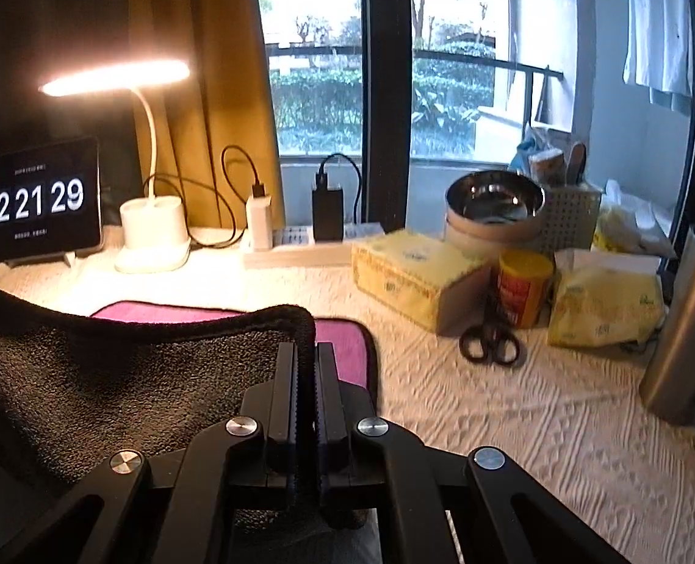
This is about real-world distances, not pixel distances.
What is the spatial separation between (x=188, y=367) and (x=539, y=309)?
333 millimetres

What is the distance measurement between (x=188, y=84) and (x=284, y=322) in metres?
0.418

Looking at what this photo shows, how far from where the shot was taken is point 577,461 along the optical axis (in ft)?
0.701

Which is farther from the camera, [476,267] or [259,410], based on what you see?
[476,267]

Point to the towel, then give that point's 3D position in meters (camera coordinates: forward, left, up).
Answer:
(113,380), at (0.143, 0.105, -0.047)

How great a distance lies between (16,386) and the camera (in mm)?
124

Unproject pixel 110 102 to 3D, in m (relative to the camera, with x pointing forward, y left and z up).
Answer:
(0.435, 0.353, 0.269)

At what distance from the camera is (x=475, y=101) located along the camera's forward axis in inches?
80.42

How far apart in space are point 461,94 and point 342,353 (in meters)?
2.201

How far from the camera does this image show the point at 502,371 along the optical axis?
0.998ft

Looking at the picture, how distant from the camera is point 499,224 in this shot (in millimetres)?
365

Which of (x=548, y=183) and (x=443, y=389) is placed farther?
(x=548, y=183)

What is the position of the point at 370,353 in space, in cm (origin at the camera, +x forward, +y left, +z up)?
(32.4, -2.0, -6.2)

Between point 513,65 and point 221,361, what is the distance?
7.617 ft

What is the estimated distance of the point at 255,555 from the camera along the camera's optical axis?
16.8 cm

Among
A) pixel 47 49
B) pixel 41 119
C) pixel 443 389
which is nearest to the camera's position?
pixel 443 389

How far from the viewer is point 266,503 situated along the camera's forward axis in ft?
0.220

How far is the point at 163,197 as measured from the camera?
1.561ft
